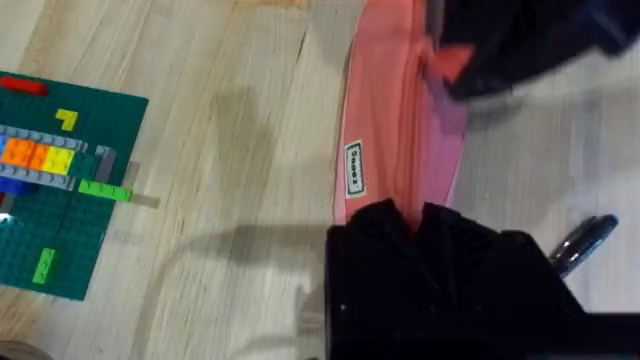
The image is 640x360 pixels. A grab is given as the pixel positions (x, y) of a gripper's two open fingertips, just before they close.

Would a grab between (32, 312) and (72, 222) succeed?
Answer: Yes

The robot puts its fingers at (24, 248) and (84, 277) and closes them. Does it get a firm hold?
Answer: Yes

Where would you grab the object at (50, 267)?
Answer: [[32, 260], [71, 271]]

